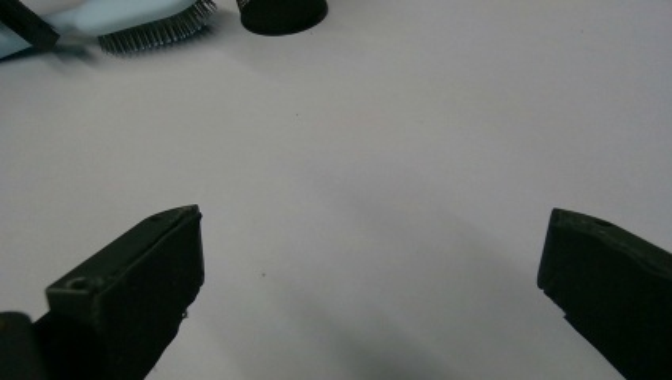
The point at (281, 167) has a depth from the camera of 207 millimetres.
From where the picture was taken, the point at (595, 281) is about 73 millimetres away.
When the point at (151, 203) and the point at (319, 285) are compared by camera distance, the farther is the point at (151, 203).
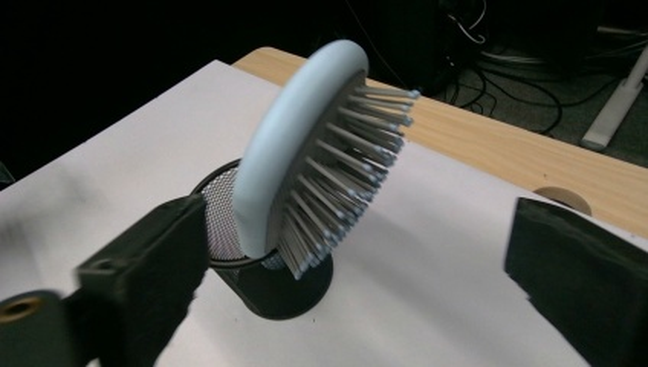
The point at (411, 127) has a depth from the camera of 405 millimetres.
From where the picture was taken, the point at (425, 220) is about 292 millimetres away.
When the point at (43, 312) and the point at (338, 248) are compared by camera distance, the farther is the point at (338, 248).
